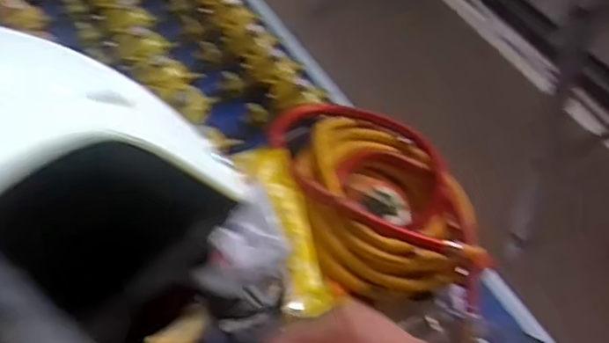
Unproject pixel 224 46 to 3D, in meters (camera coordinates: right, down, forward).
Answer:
(-0.146, -0.230, 1.091)

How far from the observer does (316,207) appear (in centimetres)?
76.4

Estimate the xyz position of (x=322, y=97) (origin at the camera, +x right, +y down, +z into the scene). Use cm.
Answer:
(3.1, -12.8, 102.0)

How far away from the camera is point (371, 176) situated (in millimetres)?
890

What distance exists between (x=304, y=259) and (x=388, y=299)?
0.413 feet

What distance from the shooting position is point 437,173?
2.809 feet

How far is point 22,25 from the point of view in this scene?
108.4 cm

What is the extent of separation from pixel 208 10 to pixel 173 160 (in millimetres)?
936

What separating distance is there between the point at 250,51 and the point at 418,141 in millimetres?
362

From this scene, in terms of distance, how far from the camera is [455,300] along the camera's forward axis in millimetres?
772

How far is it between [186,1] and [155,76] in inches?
10.00

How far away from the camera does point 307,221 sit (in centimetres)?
74.6

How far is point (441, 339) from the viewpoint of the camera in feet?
2.42

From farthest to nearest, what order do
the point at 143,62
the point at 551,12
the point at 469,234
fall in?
the point at 551,12 → the point at 143,62 → the point at 469,234

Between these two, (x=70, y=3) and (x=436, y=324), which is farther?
(x=70, y=3)

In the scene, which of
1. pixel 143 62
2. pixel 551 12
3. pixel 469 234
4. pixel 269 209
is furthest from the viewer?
pixel 551 12

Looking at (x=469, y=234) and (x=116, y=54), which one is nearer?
(x=469, y=234)

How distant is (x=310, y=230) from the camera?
74.1 cm

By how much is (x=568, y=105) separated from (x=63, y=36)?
160.6 centimetres

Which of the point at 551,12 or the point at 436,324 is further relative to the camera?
the point at 551,12

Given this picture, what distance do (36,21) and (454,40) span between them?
145.2 centimetres

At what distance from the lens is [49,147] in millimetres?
165

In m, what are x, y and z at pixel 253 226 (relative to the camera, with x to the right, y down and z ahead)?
(-0.057, 0.062, 0.671)
